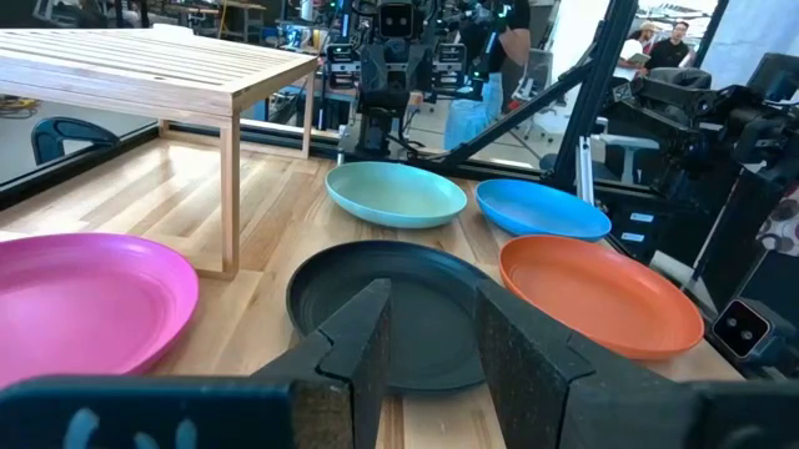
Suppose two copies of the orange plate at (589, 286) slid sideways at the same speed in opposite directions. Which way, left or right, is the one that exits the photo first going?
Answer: Right.
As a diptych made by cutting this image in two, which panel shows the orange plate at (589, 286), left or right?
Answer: Right.
